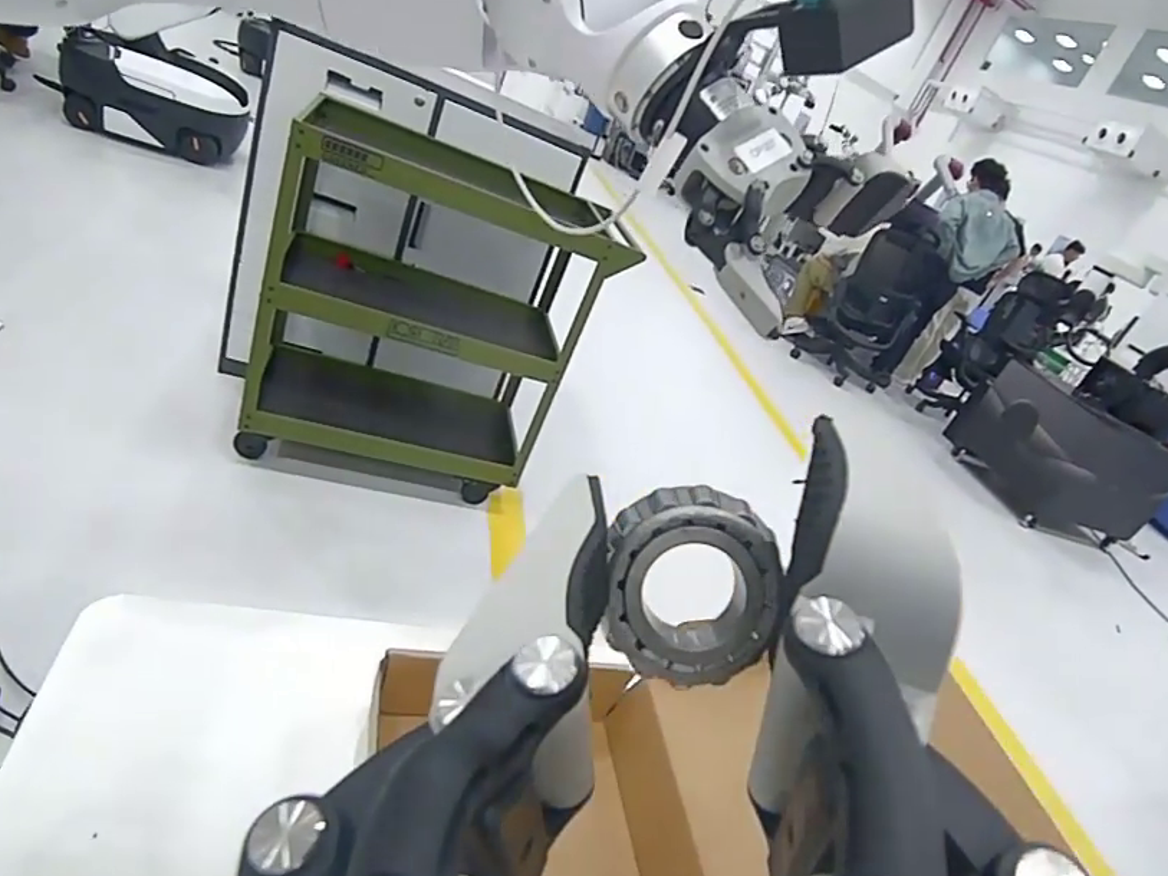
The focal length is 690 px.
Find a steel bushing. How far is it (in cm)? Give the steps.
Pixel: (703, 651)
Edge pixels: (688, 686), (700, 485)
Apparent size = √((700 − 688)² + (686 − 485)²) = 201 px
Real size ≈ 3.6 cm
Distance from the camera = focal length × real size / apparent size = 690 × 3.6 / 201 = 12.4 cm
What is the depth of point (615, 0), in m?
0.377
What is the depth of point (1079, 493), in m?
3.113
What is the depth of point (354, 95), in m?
1.429
